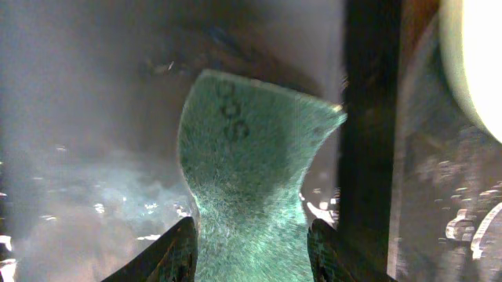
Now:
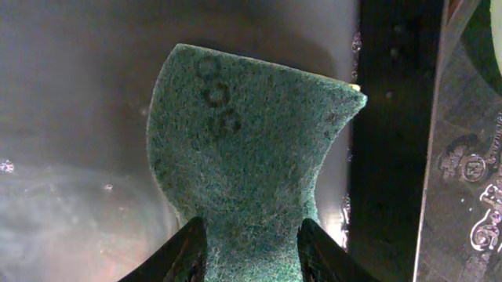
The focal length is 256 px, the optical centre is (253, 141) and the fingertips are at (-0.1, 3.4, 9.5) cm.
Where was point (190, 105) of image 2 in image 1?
[212, 117]
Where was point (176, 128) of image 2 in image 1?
[200, 133]
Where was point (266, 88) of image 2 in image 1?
[269, 105]
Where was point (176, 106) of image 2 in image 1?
[201, 117]
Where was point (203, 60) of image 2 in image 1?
[222, 84]
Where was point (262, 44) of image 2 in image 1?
[268, 73]
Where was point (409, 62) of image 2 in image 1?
[379, 88]
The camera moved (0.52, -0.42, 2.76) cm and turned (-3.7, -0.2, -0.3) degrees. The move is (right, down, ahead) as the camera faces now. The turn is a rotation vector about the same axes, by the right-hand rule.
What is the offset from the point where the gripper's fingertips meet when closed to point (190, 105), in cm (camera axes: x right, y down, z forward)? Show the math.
In image 1: (212, 117)
Lens distortion: small
With the camera's turn undone = (212, 117) rotated by (3.7, 0.2, 0.3) degrees = (213, 100)
Parallax in x = 213 - 190 = 23 px
Pixels from centre = 213 - 253 = -40 px
Depth = (focal length · move right - pixels from centre · move ahead) / parallax = (256 · 0.52 - (-40) · 2.76) / 23 = (133.12 - (-110.4)) / 23 = 243.52 / 23 = 10.6 cm
Right of the camera = (x - centre x) · depth / focal length = (190 - 253) · 10.6 / 256 = -2.6 cm
Down from the camera = (y - centre y) · depth / focal length = (105 - 141) · 10.6 / 256 = -1.5 cm
From the fingertips = (right, down, depth) - fingertips = (-2.6, -1.5, 10.6) - (-0.1, 3.4, 9.5) = (-2.5, -4.9, 1.1) cm
Would the fingertips close on that exact spot? no
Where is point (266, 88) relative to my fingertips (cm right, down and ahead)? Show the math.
In image 1: (269, 105)
Lens distortion: small
With the camera's turn undone = (269, 105) rotated by (3.7, 0.2, 0.3) degrees = (270, 88)
Parallax in x = 270 - 266 = 4 px, too small to triangulate
Depth by eye ≈ 9.9 cm
Right of the camera = (x - centre x) · depth / focal length = (266 - 253) · 9.9 / 256 = 0.5 cm
Down from the camera = (y - centre y) · depth / focal length = (88 - 141) · 9.9 / 256 = -2.0 cm
From the fingertips = (right, down, depth) - fingertips = (0.5, -2.0, 9.9) - (-0.1, 3.4, 9.5) = (0.6, -5.4, 0.4) cm
Would the fingertips close on that exact spot? no
